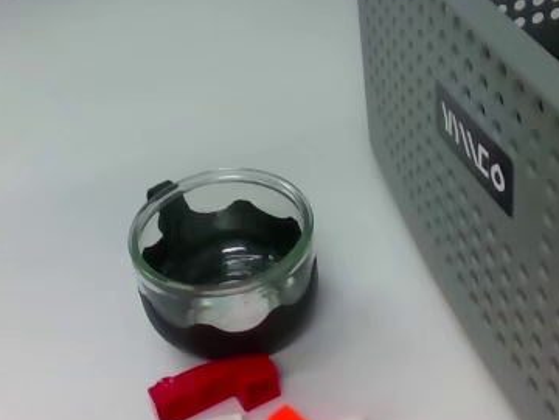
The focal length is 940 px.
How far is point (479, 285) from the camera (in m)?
0.332
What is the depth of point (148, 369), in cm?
38.7
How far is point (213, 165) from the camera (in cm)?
49.2
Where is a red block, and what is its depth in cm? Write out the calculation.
Location: (250, 380)
Edge pixels: (152, 402), (279, 377)
Size in pixels = sqrt((279 - 152)^2 + (402 - 377)^2) = 129 px
Actual size: about 4.9 cm
Distance from the camera = focal length * actual size / size in pixels = 940 * 4.9 / 129 = 35.7 cm
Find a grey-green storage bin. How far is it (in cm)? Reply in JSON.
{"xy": [547, 213], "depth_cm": 26.7}
